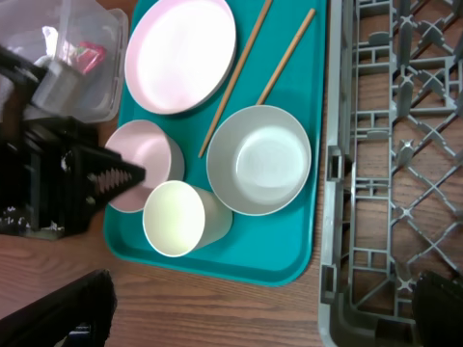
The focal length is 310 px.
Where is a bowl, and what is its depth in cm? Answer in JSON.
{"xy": [259, 146], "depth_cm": 37.9}
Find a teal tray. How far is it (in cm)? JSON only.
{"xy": [259, 255], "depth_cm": 36.7}
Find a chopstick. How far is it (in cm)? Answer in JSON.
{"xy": [240, 64], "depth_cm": 40.5}
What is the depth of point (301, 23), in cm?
38.6
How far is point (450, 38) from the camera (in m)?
0.317
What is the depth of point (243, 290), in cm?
37.3
